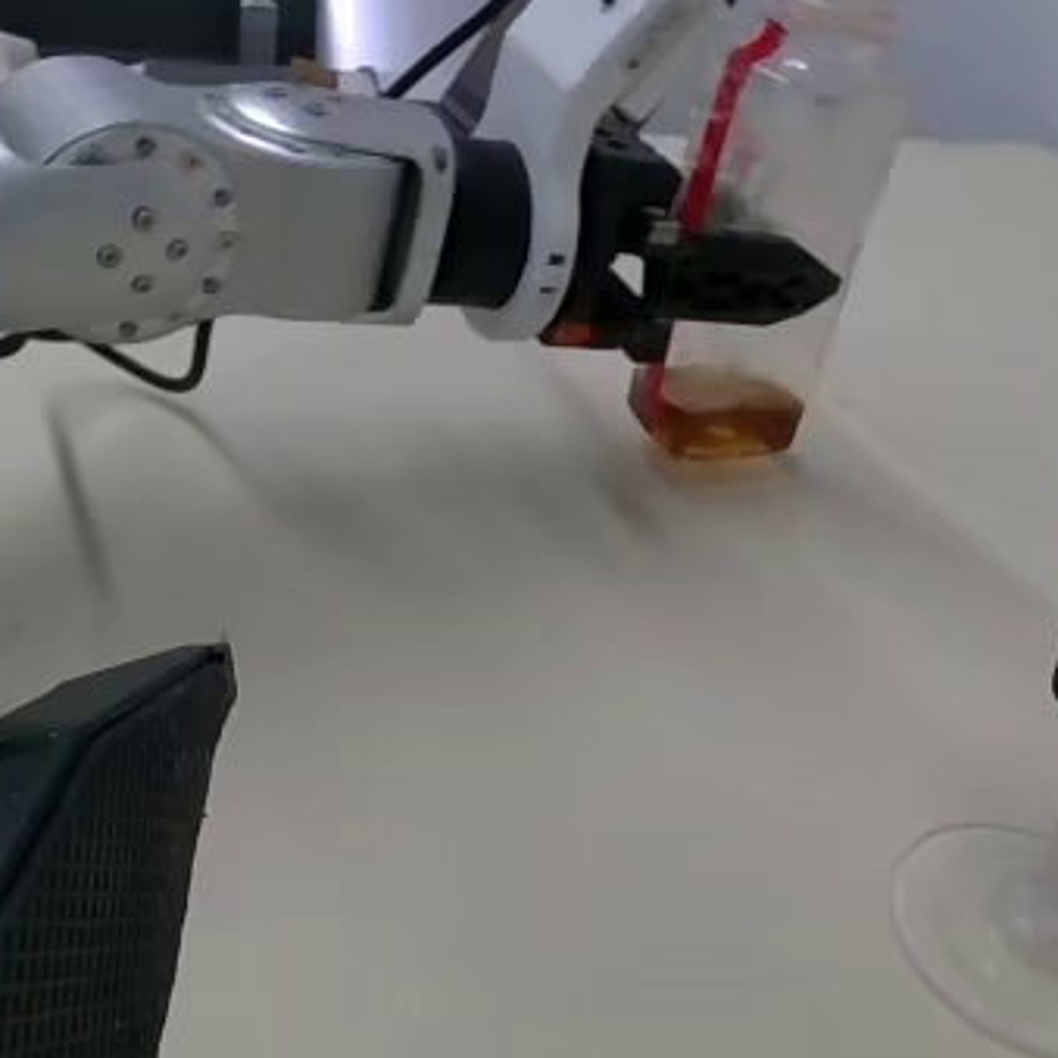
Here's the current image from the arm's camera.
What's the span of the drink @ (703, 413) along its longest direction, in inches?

I'd put the drink @ (703, 413) at 2.4 in.

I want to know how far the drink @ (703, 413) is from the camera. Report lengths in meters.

0.431 m.

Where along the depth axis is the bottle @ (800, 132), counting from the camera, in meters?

It's roughly 0.362 m from the lens.

